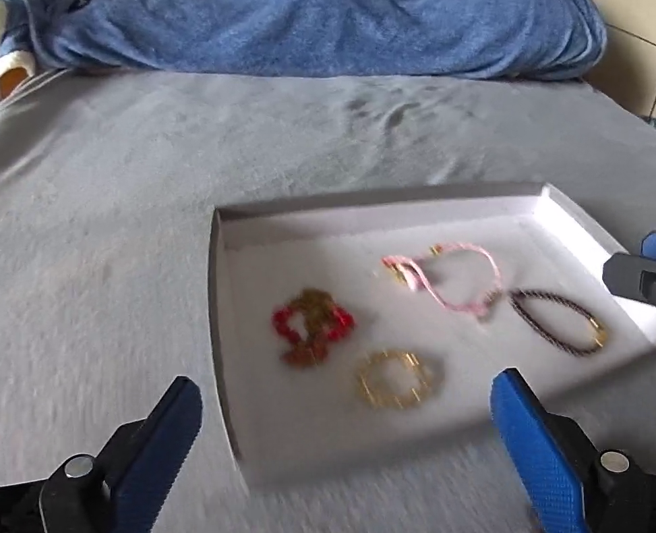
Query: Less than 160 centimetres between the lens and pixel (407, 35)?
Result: yes
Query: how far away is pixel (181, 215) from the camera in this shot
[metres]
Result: about 0.333 metres
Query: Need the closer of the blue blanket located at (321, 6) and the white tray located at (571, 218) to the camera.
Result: the white tray
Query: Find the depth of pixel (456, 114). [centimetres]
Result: about 55.7 centimetres
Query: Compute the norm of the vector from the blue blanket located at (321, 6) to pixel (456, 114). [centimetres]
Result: about 37.4 centimetres
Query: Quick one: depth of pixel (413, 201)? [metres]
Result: about 0.318 metres
